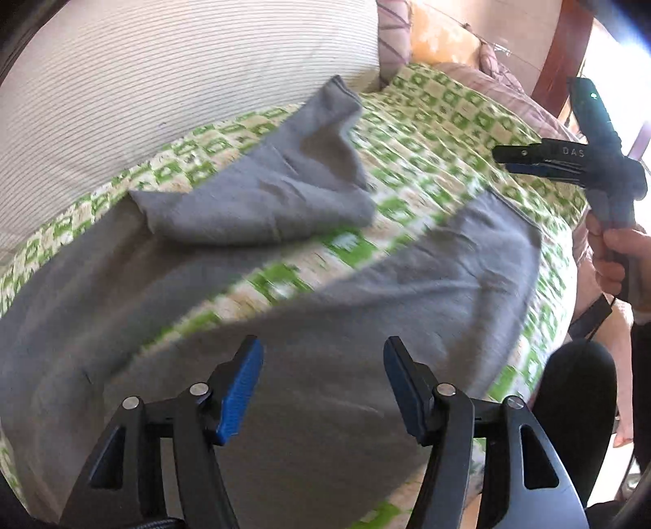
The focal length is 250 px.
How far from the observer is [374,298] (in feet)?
0.626

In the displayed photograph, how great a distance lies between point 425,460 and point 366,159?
13.14 inches

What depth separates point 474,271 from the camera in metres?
0.211

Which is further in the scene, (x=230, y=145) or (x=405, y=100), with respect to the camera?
(x=405, y=100)

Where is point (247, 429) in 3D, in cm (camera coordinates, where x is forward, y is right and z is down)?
(13.8, -5.0, 10.4)

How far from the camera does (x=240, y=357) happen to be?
0.090 m

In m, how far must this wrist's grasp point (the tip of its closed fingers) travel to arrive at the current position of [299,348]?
0.049

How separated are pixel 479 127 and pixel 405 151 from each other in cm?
25.4

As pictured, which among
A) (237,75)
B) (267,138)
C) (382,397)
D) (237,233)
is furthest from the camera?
(237,75)

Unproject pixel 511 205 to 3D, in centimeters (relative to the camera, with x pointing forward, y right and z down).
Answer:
(28.2, 28.0, -10.1)

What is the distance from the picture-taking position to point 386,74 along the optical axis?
0.502 meters

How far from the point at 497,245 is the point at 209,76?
0.512 meters

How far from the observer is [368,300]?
0.623ft

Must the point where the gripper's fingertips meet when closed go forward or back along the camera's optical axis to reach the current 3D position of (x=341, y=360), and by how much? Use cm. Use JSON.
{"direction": "forward", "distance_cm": 3.2}

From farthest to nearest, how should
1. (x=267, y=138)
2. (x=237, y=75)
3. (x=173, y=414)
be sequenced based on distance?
(x=237, y=75) → (x=267, y=138) → (x=173, y=414)

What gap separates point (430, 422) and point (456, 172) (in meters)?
0.370

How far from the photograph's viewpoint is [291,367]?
6.50 inches

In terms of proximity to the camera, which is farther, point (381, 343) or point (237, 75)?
point (237, 75)

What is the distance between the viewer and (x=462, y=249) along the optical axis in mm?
225

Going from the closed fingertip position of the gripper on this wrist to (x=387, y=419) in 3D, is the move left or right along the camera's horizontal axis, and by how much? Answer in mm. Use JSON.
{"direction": "right", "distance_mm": 44}

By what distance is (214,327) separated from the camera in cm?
17.3

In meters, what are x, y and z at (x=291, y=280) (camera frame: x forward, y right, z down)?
(0.212, -0.027, 0.006)

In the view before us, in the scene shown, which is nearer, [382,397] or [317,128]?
[382,397]

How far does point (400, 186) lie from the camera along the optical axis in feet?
0.930

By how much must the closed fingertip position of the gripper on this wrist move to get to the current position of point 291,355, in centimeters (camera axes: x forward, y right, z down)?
(4.0, -2.2, 2.4)

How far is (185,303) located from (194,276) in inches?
0.93

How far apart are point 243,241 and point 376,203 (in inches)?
5.94
